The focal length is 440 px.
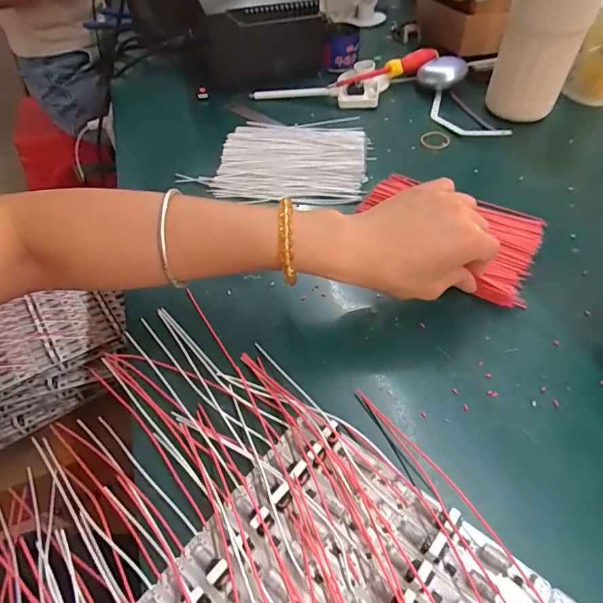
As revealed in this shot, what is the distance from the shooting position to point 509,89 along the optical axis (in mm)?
449

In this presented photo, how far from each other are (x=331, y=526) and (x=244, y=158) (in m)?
0.340

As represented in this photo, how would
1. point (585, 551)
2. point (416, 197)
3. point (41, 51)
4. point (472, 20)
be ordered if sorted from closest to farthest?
1. point (585, 551)
2. point (416, 197)
3. point (472, 20)
4. point (41, 51)

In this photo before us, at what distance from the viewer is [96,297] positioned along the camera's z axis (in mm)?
580

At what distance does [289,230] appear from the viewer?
260mm

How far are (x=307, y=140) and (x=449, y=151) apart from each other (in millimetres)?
144

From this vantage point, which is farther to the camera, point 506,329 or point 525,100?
point 525,100

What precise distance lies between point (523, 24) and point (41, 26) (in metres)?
0.924

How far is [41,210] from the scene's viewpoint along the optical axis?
0.267 meters

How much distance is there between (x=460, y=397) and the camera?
0.909 feet

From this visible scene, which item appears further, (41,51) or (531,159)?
(41,51)

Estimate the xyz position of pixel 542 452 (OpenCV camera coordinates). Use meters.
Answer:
(0.140, 0.087, 0.253)

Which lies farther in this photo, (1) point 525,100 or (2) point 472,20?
(2) point 472,20

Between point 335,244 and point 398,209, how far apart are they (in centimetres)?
5.0

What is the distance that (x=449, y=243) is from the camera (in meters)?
0.265

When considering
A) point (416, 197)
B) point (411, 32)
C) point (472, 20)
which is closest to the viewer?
point (416, 197)

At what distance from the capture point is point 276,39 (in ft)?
1.646

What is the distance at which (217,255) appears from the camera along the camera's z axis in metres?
0.271

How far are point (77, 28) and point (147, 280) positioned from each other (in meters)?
0.860

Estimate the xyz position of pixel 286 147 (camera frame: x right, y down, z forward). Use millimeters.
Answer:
(-15, -155, 438)

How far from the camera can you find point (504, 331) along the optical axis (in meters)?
0.308

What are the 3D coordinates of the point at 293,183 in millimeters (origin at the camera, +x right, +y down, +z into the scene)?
(-8, -114, 421)

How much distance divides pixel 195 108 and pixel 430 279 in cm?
38.7
